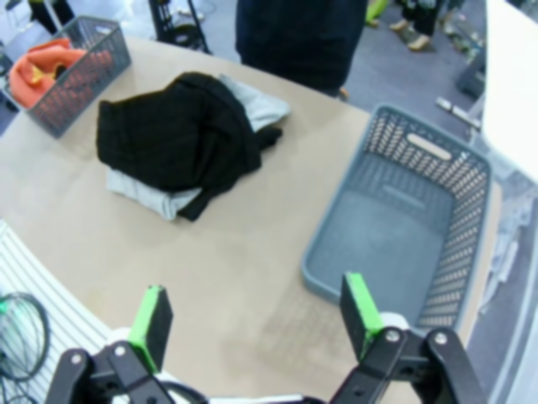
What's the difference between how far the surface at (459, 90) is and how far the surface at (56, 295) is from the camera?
132.8 centimeters
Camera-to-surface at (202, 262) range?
47.9 centimeters
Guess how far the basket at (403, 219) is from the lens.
49.6 centimeters
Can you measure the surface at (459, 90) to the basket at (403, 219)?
194.0 centimeters
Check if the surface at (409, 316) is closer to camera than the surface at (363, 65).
Yep
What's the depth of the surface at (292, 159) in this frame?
54.8 centimeters
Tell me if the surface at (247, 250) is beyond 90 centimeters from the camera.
Nope
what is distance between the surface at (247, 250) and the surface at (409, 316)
28.4 centimeters
